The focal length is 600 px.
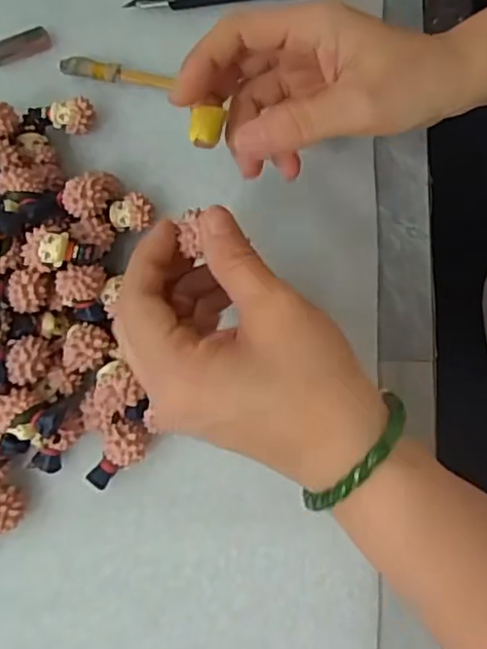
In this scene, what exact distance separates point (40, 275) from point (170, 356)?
0.106m

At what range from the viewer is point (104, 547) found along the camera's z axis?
32.4 cm

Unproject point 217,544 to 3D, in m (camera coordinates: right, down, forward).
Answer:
(-0.007, 0.094, 0.318)

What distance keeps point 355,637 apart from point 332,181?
8.46 inches

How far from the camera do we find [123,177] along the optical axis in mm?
334

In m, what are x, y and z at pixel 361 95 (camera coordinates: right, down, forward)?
(0.048, -0.094, 0.225)

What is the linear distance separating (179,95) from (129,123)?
0.105 m

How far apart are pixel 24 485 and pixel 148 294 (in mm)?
139

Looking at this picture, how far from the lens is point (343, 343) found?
8.94 inches

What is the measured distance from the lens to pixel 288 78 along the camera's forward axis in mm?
260

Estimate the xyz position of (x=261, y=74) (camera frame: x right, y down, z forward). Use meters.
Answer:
(0.008, -0.118, 0.261)

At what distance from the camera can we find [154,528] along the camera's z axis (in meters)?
0.322

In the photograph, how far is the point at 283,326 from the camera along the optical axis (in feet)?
0.735

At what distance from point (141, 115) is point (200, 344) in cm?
16.7

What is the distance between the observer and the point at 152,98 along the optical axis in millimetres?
330

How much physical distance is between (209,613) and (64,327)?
0.146 metres

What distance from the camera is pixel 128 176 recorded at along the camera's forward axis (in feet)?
1.092

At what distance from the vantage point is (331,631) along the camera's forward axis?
0.309 meters
